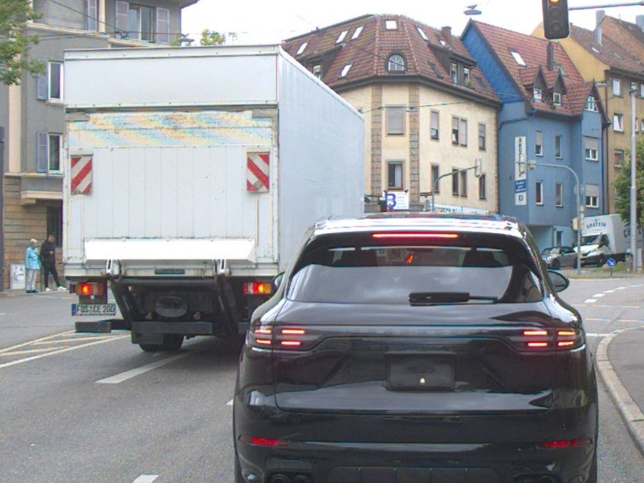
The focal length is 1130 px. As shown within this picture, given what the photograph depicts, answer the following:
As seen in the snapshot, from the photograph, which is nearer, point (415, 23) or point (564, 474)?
point (564, 474)

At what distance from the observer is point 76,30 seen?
55425 mm

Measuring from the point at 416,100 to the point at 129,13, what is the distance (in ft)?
63.9

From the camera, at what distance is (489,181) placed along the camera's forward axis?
77.3 metres

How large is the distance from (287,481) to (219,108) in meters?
7.77

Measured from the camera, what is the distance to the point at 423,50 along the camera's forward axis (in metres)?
72.7

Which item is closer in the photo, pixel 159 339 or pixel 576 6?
pixel 159 339

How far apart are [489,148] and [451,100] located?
20.6ft

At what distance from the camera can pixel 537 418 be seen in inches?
213

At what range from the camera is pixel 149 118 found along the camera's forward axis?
1300 centimetres

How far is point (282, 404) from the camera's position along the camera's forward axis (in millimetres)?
5745

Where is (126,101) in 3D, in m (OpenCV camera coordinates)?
(-2.22, -1.51, 13.08)

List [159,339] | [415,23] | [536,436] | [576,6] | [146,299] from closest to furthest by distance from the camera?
[536,436], [146,299], [159,339], [576,6], [415,23]

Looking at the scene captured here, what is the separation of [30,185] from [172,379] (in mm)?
42834

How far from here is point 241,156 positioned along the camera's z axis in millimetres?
12789

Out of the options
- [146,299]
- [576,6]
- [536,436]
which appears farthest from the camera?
[576,6]

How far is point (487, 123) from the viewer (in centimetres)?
7708

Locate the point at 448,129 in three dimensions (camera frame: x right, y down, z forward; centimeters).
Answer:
(812, -686, 7241)

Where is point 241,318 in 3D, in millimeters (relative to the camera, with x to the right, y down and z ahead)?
(-927, 846, 13171)

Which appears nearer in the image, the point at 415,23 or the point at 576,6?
the point at 576,6

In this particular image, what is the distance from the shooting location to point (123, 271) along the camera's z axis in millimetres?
13011

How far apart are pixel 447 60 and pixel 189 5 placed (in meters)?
20.4

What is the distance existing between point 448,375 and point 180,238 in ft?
25.4
